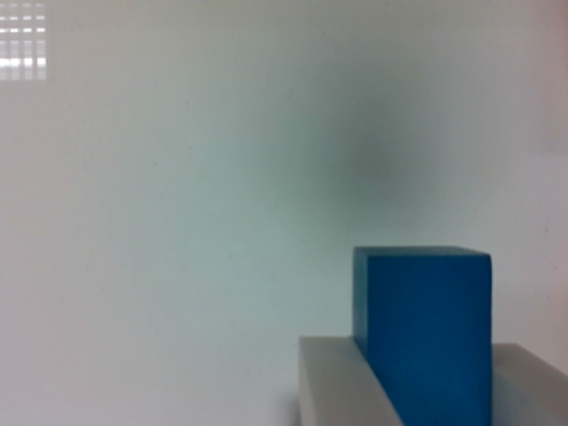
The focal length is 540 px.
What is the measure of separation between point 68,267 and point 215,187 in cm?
7.6

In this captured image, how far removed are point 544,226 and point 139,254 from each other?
0.18 meters

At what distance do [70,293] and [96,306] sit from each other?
0.01 metres

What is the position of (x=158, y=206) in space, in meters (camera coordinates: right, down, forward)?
(-0.058, -0.002, 0.248)

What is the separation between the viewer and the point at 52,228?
0.25m

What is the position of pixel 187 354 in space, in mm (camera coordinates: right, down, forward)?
(-45, 65, 250)

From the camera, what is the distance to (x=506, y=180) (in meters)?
0.25

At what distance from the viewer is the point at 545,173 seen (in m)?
0.25

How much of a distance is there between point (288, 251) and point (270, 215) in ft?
0.06

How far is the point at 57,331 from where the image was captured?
0.25 m

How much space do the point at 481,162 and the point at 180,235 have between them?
141 millimetres

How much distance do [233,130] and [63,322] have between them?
4.58 inches

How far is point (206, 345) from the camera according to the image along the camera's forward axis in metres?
0.25

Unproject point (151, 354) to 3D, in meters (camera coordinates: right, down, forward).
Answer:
(-0.061, 0.065, 0.249)

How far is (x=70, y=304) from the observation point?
9.78 inches

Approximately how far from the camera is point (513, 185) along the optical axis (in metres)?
0.25

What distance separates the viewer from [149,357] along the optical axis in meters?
0.25

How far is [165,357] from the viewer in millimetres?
249
